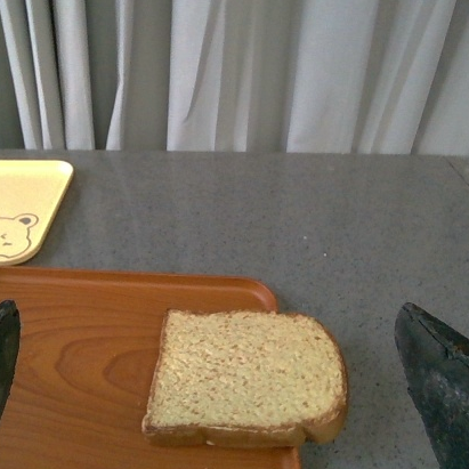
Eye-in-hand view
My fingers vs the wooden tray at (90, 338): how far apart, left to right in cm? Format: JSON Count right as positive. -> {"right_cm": -8.0}
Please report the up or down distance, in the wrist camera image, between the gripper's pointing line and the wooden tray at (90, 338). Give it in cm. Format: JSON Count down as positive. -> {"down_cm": 22.9}
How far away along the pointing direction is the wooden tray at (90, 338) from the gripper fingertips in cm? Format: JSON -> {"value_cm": 21.8}
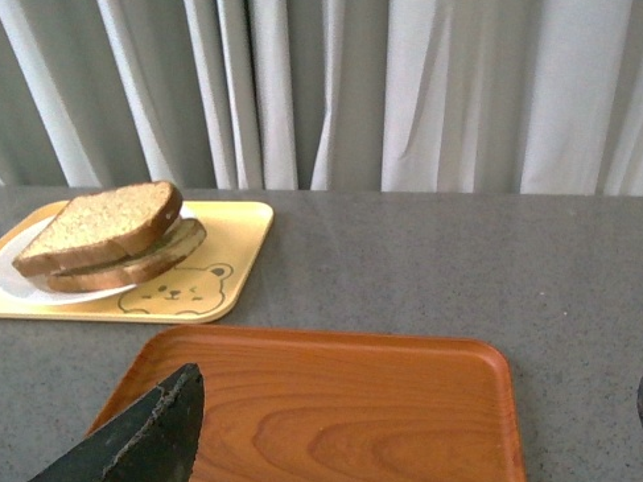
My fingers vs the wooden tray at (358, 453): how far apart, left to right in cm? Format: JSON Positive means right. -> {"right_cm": -2.2}
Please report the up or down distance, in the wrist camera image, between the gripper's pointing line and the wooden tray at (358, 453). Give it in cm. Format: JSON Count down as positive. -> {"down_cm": 23.1}
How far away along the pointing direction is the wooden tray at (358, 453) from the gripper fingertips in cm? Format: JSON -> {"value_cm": 17.6}
